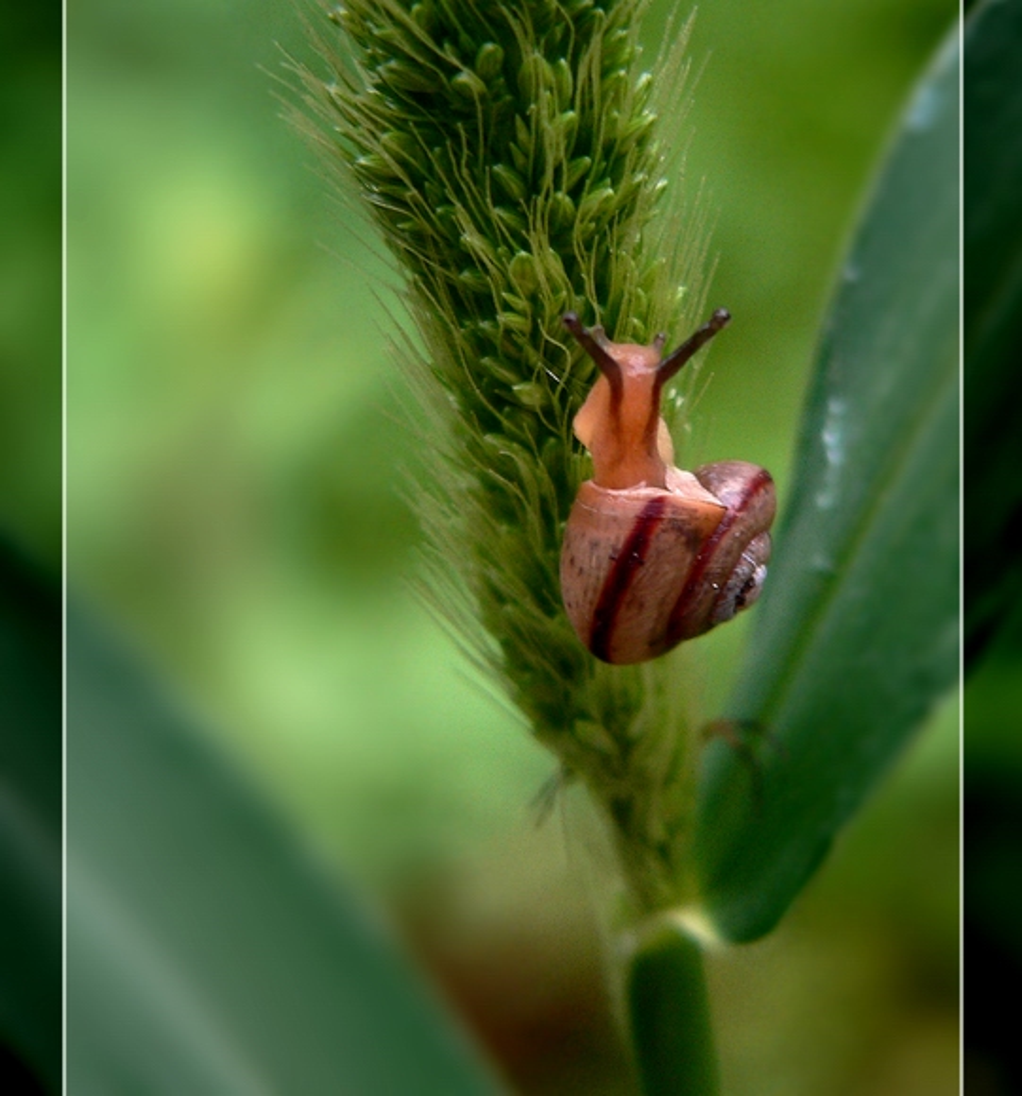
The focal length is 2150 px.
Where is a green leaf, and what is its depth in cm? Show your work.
Pixel: (856, 545)
Endpoints: (766, 930), (954, 31)
Span in pixels = √((954 − 766)² + (930 − 31)²) = 918 px
Real span ≈ 5.4 cm
Depth = focal length × real span / span in pixels = 2150 × 5.4 / 918 = 12.6 cm
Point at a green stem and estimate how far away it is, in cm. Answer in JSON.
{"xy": [671, 1015], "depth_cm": 12.2}
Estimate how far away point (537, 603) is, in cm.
11.7
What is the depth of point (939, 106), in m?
0.132
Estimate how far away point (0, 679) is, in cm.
13.0
